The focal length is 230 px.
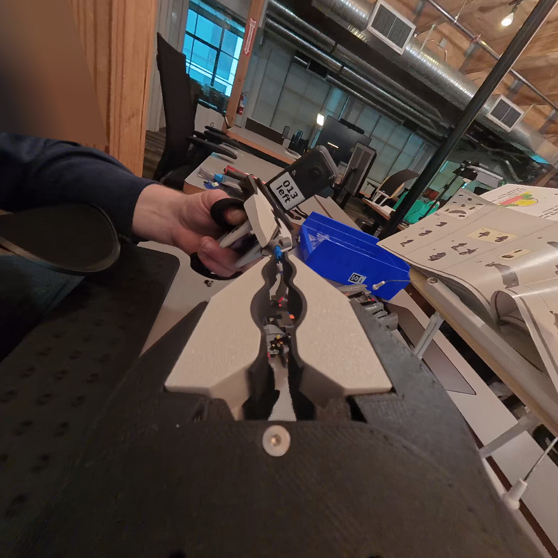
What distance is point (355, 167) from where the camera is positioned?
1.680 meters

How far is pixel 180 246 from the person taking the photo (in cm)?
29.0

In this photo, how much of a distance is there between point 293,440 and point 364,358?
1.31 inches

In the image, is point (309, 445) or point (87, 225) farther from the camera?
point (87, 225)

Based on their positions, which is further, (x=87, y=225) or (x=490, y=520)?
(x=87, y=225)

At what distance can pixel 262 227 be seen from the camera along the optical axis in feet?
0.571

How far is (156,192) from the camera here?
0.295 m

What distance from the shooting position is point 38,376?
0.661 ft

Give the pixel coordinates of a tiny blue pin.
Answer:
[277,252]

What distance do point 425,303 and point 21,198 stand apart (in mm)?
2445

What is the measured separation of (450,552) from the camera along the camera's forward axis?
3.7cm

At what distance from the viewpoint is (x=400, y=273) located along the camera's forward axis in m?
0.602

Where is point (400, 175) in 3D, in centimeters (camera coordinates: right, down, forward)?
(156.0, -133.3, 300.3)

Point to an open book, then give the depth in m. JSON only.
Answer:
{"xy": [471, 241], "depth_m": 0.375}

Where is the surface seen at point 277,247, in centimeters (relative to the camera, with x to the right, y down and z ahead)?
(-0.1, -2.2, 16.2)

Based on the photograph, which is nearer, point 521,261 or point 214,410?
point 214,410

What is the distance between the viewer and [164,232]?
29.2cm

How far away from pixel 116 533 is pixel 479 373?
2.294 meters

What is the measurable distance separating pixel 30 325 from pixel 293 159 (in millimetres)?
1896
